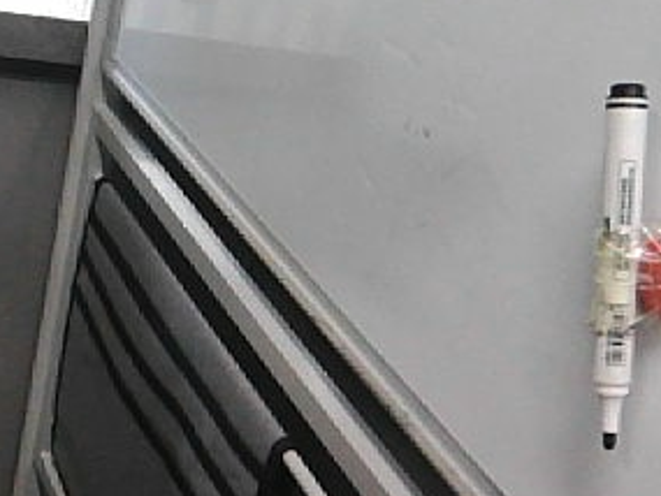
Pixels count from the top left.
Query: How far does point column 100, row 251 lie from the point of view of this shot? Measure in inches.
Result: Roughly 38.2 inches from the viewpoint.
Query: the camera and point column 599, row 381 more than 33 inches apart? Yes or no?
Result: No
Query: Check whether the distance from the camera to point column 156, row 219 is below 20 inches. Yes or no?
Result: No
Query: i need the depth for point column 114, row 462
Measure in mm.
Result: 938 millimeters, roughly.
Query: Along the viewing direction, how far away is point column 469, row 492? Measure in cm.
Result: 51.3 centimeters from the camera.
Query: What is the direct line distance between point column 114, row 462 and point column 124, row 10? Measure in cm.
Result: It's about 37.1 centimeters.
